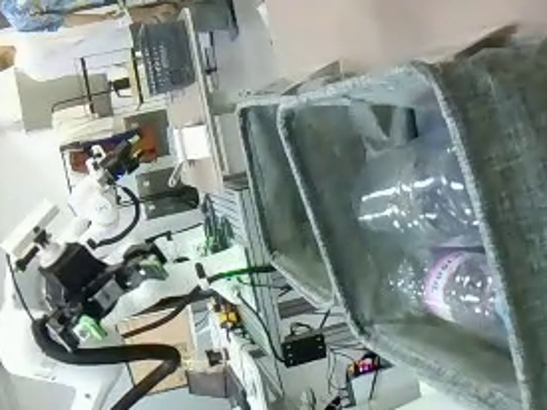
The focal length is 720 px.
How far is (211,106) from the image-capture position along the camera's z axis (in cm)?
219.9

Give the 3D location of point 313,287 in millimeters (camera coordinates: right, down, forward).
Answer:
(45, 93, 804)

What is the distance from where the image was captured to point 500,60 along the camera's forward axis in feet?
1.187

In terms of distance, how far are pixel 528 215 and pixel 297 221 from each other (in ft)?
2.052

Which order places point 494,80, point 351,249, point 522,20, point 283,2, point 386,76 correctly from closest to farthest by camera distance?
1. point 494,80
2. point 386,76
3. point 522,20
4. point 351,249
5. point 283,2

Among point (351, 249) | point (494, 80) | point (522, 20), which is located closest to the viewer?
point (494, 80)

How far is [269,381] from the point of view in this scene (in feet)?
7.678

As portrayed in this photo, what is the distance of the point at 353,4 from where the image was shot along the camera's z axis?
710 millimetres

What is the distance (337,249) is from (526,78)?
0.304 meters

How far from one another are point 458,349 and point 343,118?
22.4cm

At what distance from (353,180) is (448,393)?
222 millimetres

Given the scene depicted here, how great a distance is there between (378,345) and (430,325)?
0.047 meters

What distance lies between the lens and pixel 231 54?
521.1 centimetres

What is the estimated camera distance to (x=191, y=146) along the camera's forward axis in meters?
2.376

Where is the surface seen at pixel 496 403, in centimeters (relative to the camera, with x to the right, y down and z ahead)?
(14.0, 12.4, 42.4)

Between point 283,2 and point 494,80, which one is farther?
point 283,2

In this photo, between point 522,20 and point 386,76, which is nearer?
point 386,76

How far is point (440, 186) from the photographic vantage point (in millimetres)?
487

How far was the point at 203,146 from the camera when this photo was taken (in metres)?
2.256

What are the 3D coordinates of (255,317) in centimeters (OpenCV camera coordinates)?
(-6.3, 37.9, 240.7)

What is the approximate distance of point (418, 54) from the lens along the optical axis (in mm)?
588

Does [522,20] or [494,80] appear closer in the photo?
[494,80]

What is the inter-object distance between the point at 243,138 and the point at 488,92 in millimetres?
614
